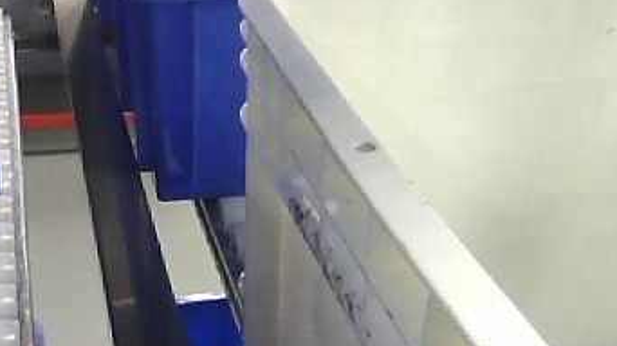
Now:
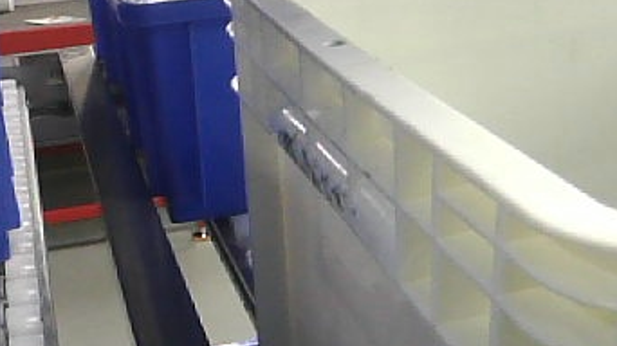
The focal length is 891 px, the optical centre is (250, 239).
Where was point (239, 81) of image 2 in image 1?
[247, 113]
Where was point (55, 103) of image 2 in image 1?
[42, 35]
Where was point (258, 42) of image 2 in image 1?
[275, 95]
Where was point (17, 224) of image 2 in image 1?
out of view
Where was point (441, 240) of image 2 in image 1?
out of view
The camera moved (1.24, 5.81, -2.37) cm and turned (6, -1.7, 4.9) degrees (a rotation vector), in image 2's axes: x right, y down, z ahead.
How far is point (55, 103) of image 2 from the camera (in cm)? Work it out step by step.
Same point in image 1: (42, 35)
Lens distortion: small
With the camera's turn undone = (42, 35) rotated by (-6, 1.7, -4.9) degrees = (61, 149)
Shift in y = 149 - 103 = 46 px
Pixels from centre = 149 - 239 = -90 px
Depth = (focal length × move down - pixels from centre × move ahead) / shift = (891 × 5.81 - (-90) × (-2.37)) / 46 = (5176.71 - 213.3) / 46 = 4963.41 / 46 = 107.9 cm
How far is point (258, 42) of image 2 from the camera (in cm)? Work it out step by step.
Same point in image 1: (275, 95)
Lens distortion: small
With the camera's turn undone = (275, 95) rotated by (-6, 1.7, -4.9) degrees = (293, 187)
Shift in y = 187 - 42 = 145 px
Pixels from centre = 187 - 239 = -52 px
Depth = (focal length × move down - pixels from centre × move ahead) / shift = (891 × 5.81 - (-52) × (-2.37)) / 145 = (5176.71 - 123.24) / 145 = 5053.47 / 145 = 34.9 cm
